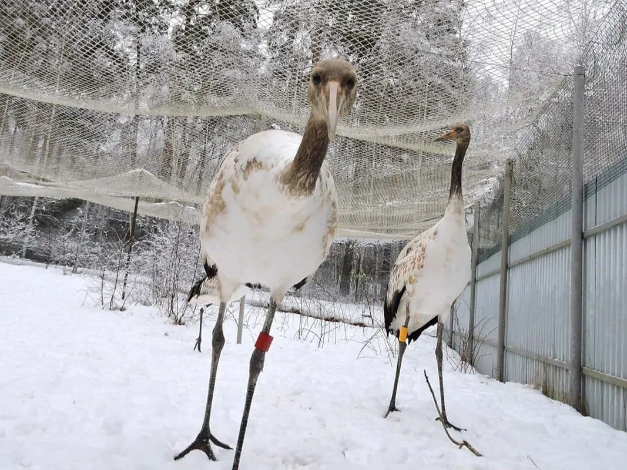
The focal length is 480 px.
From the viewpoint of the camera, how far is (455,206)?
3.41 meters

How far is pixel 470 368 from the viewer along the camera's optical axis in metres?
6.37

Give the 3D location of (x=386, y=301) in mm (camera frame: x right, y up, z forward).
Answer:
(644, -585, 4240)

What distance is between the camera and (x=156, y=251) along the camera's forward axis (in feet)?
27.3

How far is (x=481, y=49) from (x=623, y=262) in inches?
67.3

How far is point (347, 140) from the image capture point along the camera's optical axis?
5073 mm

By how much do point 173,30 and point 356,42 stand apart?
1.28 metres

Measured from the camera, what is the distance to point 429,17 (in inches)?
124

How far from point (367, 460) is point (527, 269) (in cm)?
314

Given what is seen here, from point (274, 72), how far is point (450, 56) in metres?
1.31

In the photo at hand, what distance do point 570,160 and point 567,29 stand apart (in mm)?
1038

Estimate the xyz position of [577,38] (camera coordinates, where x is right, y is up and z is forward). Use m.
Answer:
(1.87, 1.39, 3.41)

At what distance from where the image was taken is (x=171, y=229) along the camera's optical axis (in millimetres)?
7929

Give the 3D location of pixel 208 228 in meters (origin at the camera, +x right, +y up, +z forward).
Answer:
(-0.46, 0.03, 2.13)

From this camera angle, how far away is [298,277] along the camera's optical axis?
85.8 inches

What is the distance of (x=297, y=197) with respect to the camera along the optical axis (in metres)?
1.76

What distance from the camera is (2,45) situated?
3301 mm

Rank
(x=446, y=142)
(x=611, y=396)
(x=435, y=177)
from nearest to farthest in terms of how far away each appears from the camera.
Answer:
(x=611, y=396)
(x=446, y=142)
(x=435, y=177)

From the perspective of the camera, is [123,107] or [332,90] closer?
[332,90]

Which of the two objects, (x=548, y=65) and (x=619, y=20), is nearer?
(x=619, y=20)

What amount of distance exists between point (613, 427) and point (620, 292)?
0.82 meters

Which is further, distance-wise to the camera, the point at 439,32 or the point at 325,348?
the point at 325,348

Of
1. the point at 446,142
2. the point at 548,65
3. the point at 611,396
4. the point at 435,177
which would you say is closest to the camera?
the point at 611,396
